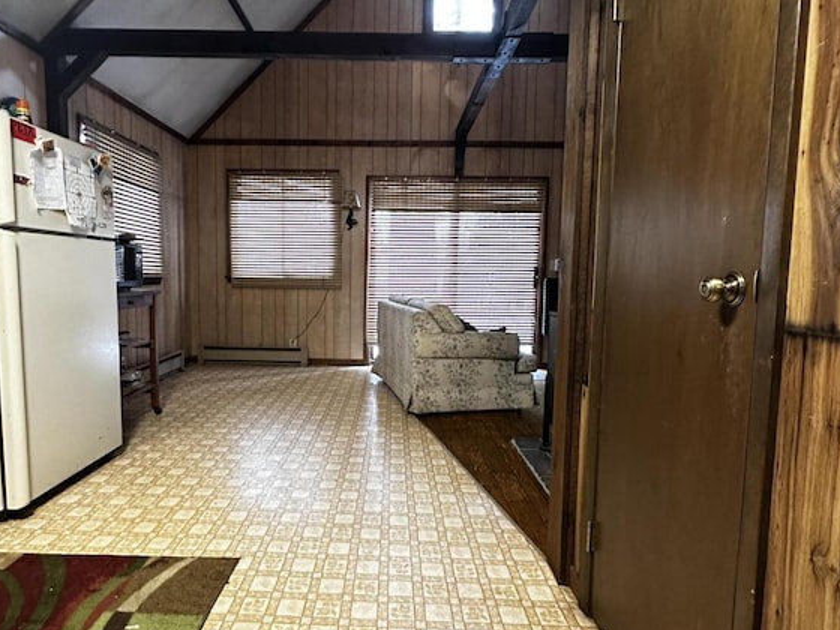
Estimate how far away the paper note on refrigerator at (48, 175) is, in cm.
219.1
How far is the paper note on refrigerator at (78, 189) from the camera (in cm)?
241.8
